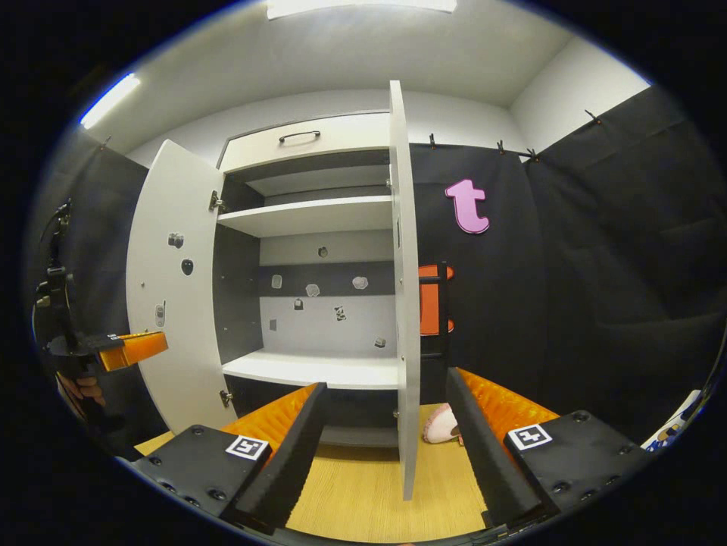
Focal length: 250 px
depth diff the point at (408, 101) - the point at (572, 168) = 48.4 cm
the point at (247, 120) vs the point at (233, 235) depth delta = 67.9 cm
range to the point at (483, 127) = 98.3 cm
the point at (476, 311) depth estimate = 74.0 cm
